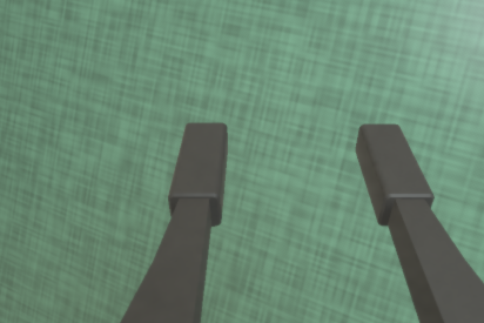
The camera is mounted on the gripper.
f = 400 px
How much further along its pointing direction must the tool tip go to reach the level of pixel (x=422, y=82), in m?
0.209
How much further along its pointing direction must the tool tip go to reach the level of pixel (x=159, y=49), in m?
0.297
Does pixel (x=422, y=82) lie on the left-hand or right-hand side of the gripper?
right
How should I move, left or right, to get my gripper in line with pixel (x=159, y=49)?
left
